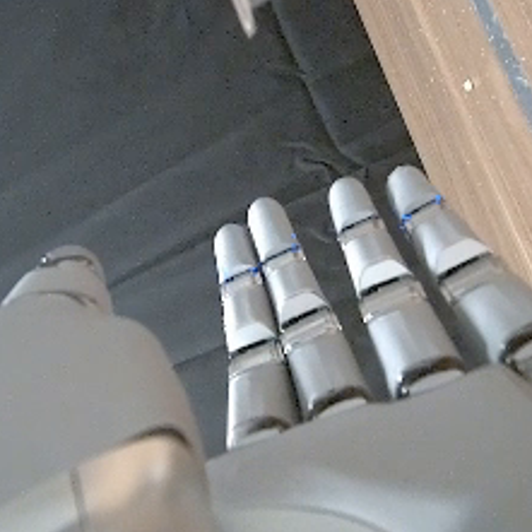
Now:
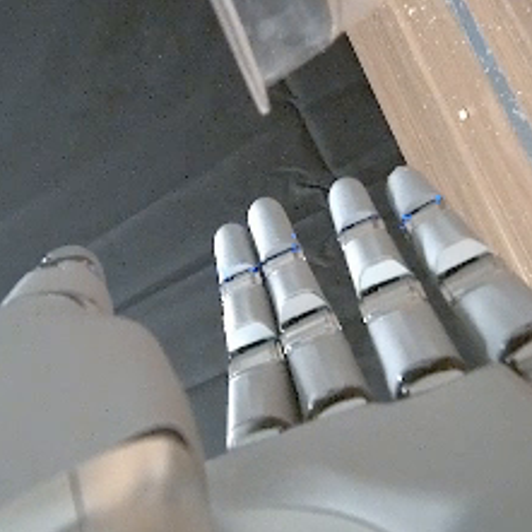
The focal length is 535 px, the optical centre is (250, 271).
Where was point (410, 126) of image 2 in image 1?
[417, 100]
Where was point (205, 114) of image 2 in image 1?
[213, 87]
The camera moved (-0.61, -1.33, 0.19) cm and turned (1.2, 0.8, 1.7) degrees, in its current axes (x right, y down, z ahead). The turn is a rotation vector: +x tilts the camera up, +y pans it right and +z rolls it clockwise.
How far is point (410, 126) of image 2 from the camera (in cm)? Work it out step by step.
Same point in image 1: (417, 100)
Lens distortion: small, but non-square pixels can throw off triangulation
Depth ≈ 48.1 cm
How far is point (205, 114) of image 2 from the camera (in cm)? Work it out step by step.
Same point in image 1: (213, 87)
Lens distortion: small, but non-square pixels can throw off triangulation
Depth ≈ 62.0 cm
